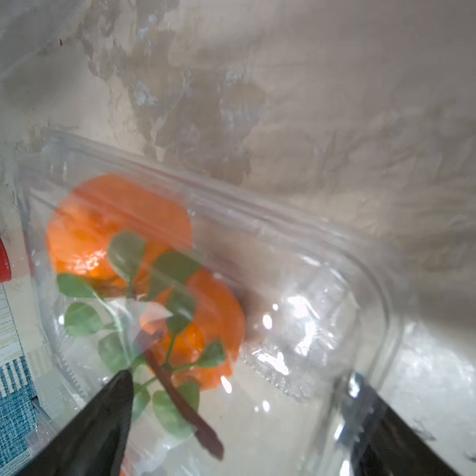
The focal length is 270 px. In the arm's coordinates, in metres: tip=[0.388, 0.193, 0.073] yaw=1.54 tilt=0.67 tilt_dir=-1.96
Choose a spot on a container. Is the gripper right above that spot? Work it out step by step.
Container: pixel (313, 352)
Spot straight below the gripper: (300, 321)
Gap right in the image ≈ 0.007 m
Gap up in the image ≈ -0.015 m
Image right, in the arm's axes = (cos(yaw), sin(yaw)) = (cos(1.54), sin(1.54)) = (0.031, 1.000)
Image up, in the arm's axes = (-sin(yaw), cos(yaw)) = (-1.000, 0.031)
Move = gap right × image right + gap up × image up = 0.007 × (0.031, 1.000) + (-0.015) × (-1.000, 0.031) = (0.015, 0.007) m
Goal = tip + move = (0.388, 0.193) + (0.015, 0.007) = (0.403, 0.200) m
Length of the move = √(0.015² + 0.007²) = 0.017 m
Lined up (within 0.02 m)? 0.017 < 0.02, so yes
